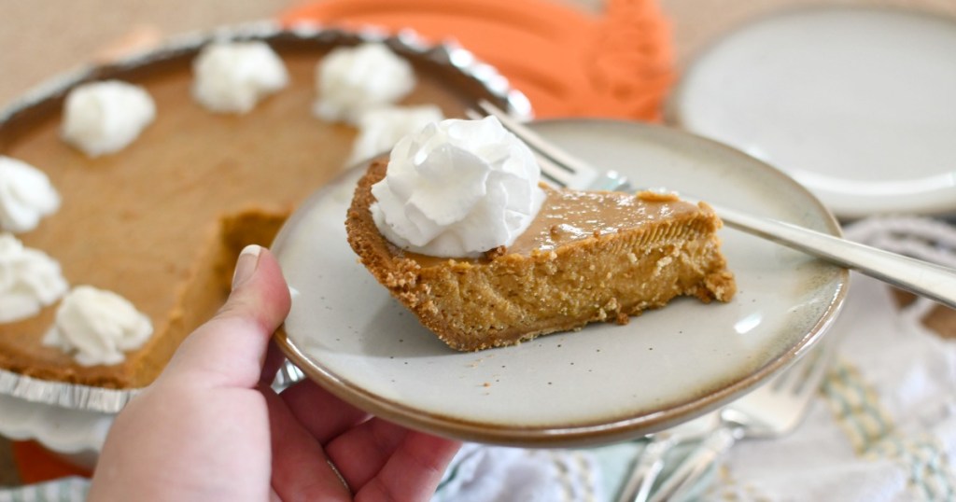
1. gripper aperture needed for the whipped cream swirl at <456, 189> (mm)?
My estimate is 54 millimetres.
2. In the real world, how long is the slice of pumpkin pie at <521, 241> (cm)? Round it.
Approximately 12 centimetres.
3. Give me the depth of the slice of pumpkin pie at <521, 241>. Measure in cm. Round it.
The slice of pumpkin pie at <521, 241> sits about 42 centimetres away.
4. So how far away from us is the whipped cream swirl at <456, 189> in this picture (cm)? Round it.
Looks like 42 centimetres.
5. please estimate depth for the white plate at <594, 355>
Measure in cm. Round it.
Depth: 41 centimetres.
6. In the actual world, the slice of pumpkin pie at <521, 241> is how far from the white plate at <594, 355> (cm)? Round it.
It's about 4 centimetres.
